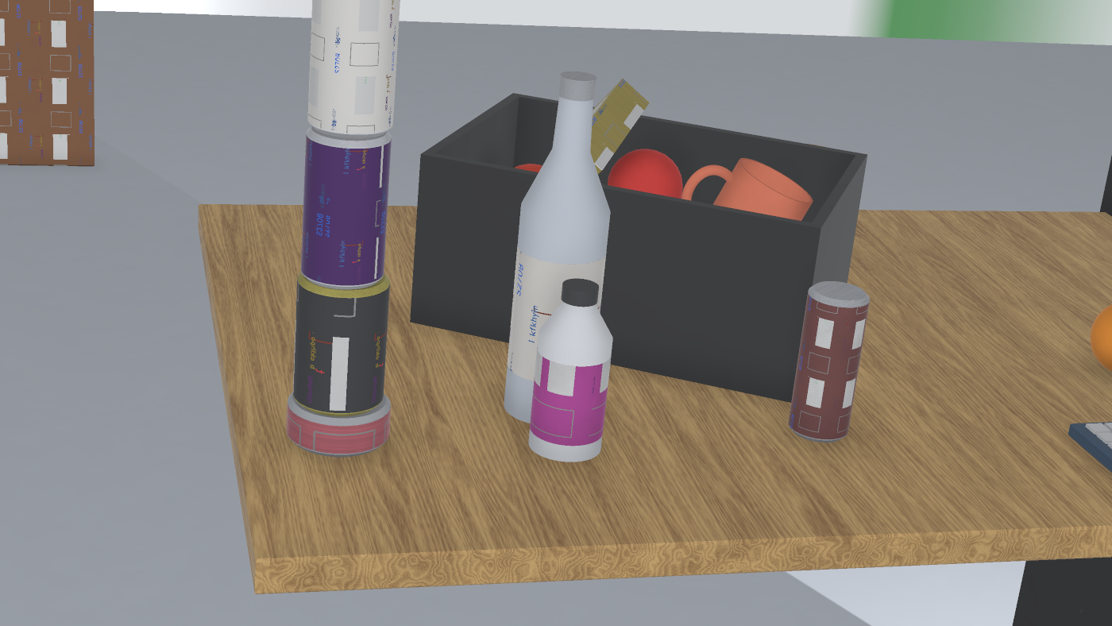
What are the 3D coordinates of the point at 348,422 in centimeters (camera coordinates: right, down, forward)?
(-16.8, 8.8, 146.3)

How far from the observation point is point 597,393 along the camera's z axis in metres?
1.491

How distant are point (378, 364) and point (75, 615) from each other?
1329mm

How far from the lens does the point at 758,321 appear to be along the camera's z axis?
164.1cm

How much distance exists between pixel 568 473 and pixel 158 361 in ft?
6.927

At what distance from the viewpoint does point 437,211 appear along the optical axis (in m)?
1.706

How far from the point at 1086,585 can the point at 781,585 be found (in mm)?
623

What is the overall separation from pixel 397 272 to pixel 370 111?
20.11 inches

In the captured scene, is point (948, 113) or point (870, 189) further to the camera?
point (948, 113)

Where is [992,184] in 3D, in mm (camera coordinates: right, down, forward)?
(1214, -357, 5039)

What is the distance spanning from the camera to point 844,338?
1.543 m

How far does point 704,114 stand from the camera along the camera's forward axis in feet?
17.896

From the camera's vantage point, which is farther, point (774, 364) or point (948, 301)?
point (948, 301)

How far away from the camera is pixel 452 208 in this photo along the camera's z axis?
170.0 centimetres

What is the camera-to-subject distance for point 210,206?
2015 millimetres

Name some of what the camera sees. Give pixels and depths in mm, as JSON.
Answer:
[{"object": "can", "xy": [340, 347], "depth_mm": 1438}]

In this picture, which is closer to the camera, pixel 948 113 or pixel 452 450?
pixel 452 450

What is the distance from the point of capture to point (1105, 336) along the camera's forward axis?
1764 mm
